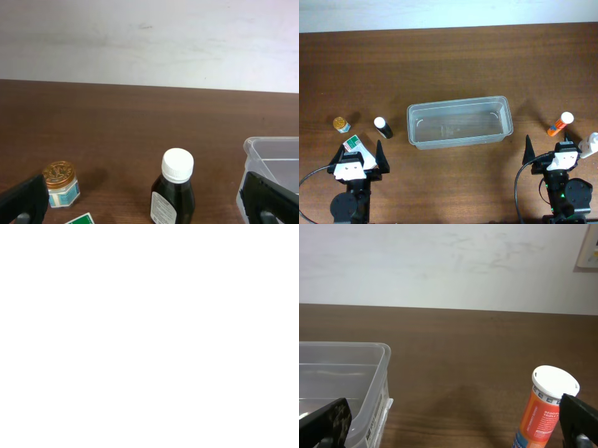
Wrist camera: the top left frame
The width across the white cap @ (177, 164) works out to 3 cm.
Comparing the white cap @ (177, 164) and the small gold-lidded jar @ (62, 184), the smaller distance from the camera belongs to the white cap.
